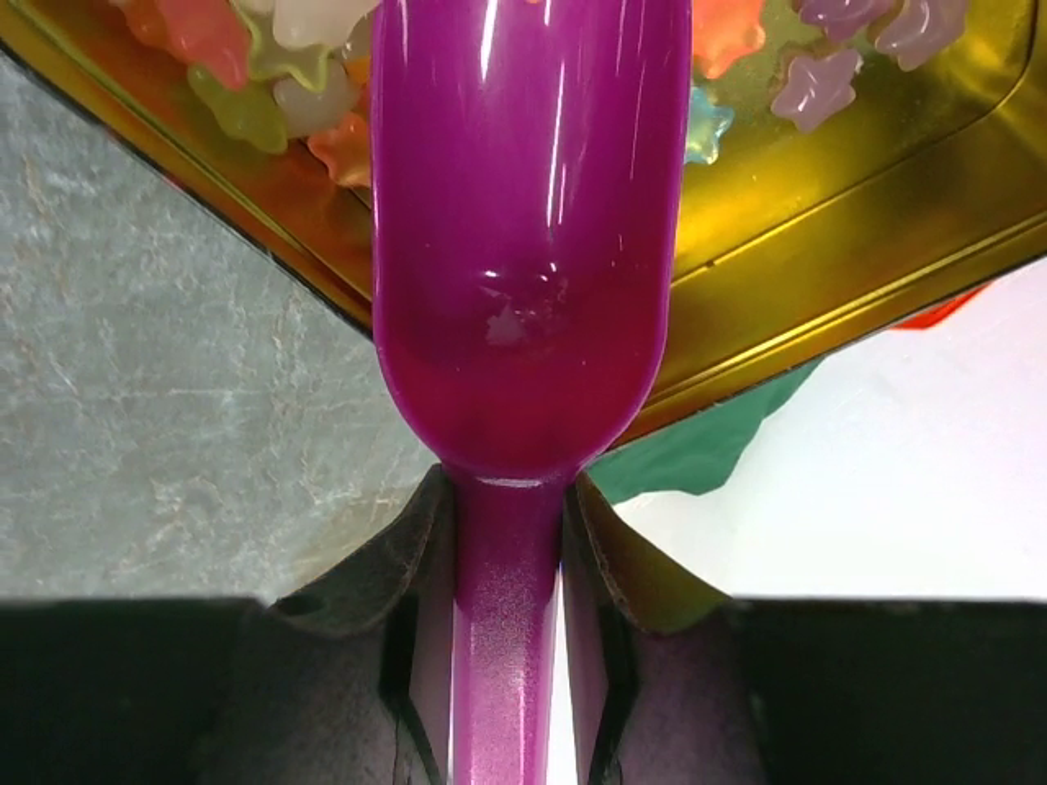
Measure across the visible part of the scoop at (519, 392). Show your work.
Real span ≈ 4.8 cm
Edge pixels: (391, 392), (647, 392)
Span in the image = 647 - 391 = 256 px
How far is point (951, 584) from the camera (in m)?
0.479
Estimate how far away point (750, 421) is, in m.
0.516
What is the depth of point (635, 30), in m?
0.104
